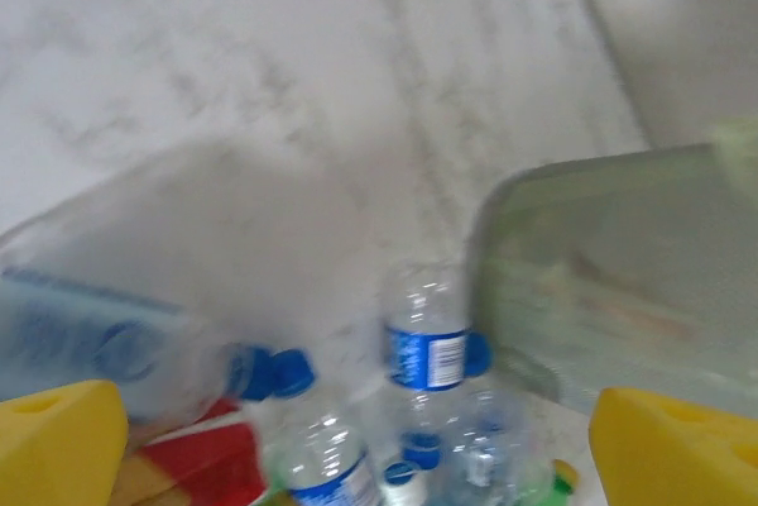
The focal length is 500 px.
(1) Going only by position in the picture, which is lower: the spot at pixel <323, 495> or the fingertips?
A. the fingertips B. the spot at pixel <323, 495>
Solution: B
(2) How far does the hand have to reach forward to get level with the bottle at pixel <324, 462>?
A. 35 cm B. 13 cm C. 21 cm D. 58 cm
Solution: B
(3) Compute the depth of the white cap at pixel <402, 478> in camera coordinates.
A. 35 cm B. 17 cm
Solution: A
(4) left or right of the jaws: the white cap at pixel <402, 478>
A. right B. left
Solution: A
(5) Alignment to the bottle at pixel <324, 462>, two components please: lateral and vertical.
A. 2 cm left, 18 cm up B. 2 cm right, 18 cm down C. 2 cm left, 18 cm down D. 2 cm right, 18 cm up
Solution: C
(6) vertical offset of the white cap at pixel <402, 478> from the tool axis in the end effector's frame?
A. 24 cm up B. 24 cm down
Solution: B
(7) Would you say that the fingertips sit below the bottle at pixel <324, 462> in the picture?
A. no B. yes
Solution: A
